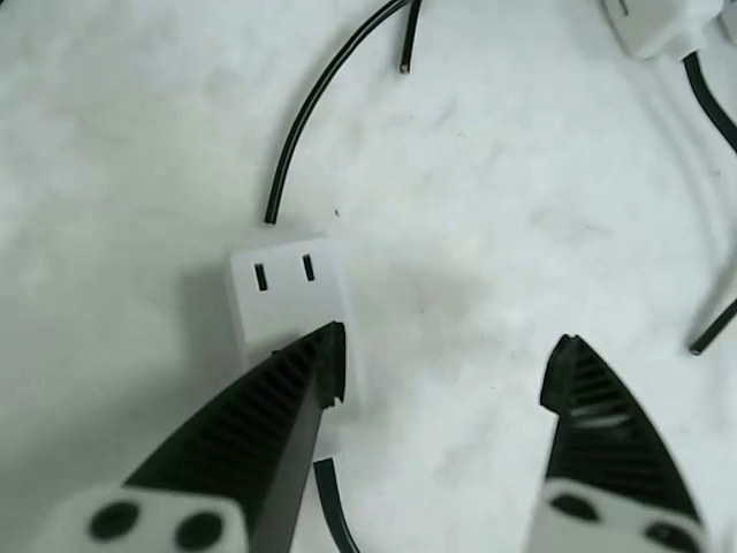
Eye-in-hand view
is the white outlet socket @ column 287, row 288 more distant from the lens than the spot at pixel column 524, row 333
No.
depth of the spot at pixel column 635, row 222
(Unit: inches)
The spot at pixel column 635, row 222 sits 6.9 inches from the camera.
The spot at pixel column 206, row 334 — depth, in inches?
In camera coordinates, the spot at pixel column 206, row 334 has a depth of 5.8 inches.
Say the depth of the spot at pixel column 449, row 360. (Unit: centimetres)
From the lens, the spot at pixel column 449, row 360 is about 15.6 centimetres away.
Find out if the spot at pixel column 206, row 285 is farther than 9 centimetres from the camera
Yes.
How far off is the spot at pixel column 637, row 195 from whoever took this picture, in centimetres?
The spot at pixel column 637, row 195 sits 17.8 centimetres from the camera.
